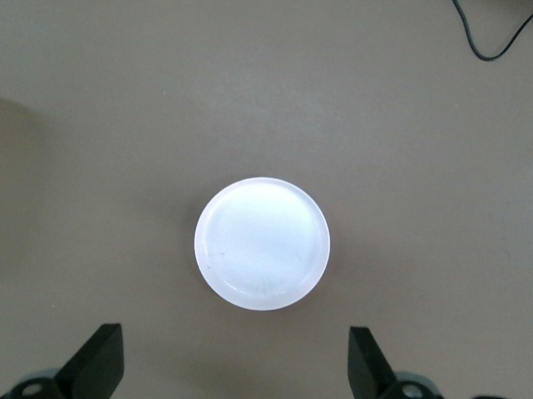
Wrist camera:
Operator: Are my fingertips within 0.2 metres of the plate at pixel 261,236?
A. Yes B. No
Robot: B
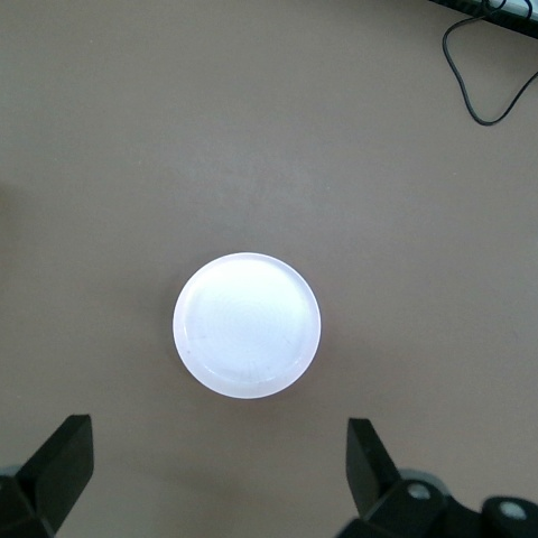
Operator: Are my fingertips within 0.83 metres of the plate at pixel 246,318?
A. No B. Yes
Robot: B
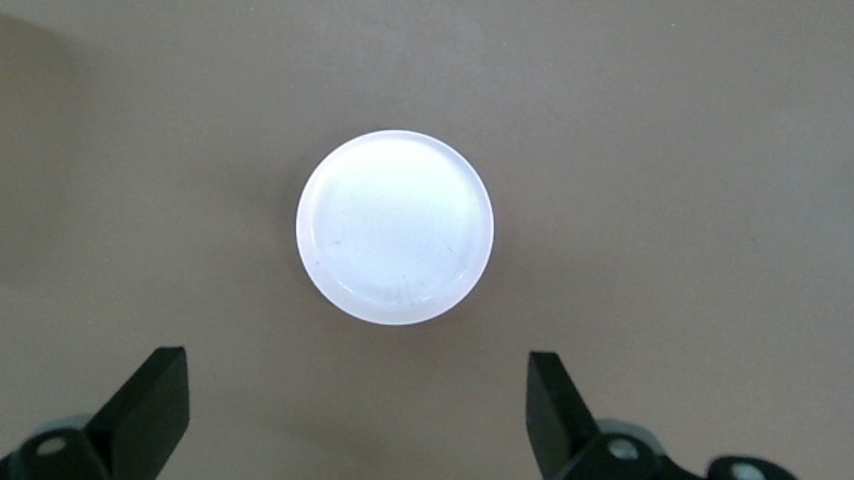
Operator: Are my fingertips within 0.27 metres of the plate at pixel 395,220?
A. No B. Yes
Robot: A
